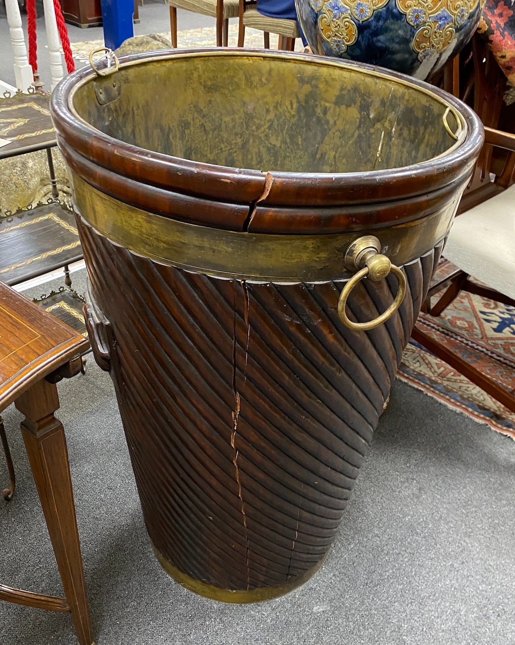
Not the pixel distance, the real one: how far is the brass loop on rim at (384,313) from the mahogany wooden rim at (248,178) in metres? Digits only.
0.189

Length of the mahogany wooden rim at (248,178) in metres? Digits only.
0.386

How long is the metal bracket inside bucket at (103,83) in actual size in metres? Digits only.
0.069

Check which of the brass loop on rim at (384,313) and the metal bracket inside bucket at (103,83) is farther from the camera.
metal bracket inside bucket

Determine the physical width of the brass loop on rim at (384,313). (in metres) Digits only.
0.073

Guess how far the mahogany wooden rim at (248,178) is from the lens. (in metres) Digits only.
0.775

